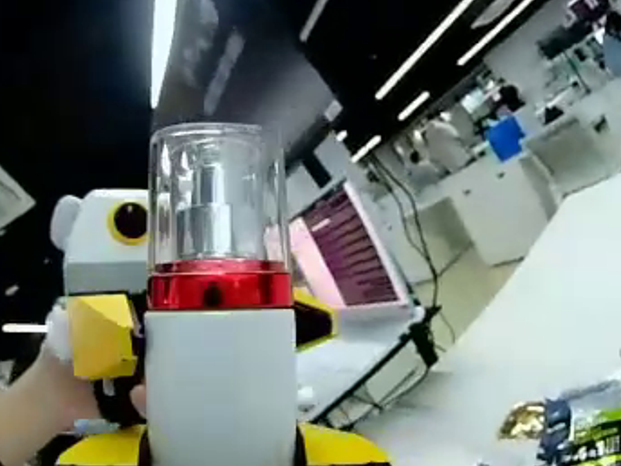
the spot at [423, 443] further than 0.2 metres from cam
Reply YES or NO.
YES

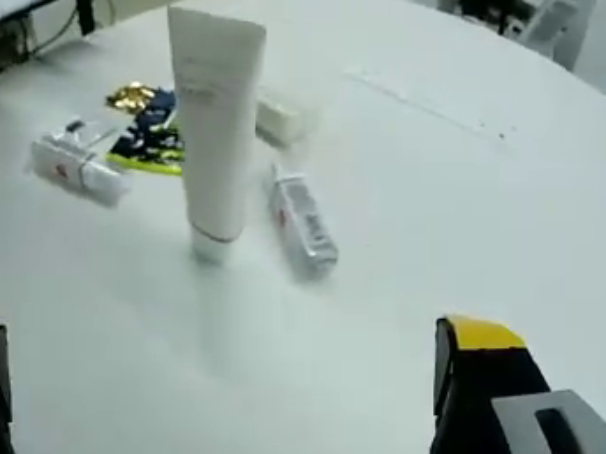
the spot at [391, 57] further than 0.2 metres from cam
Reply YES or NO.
YES

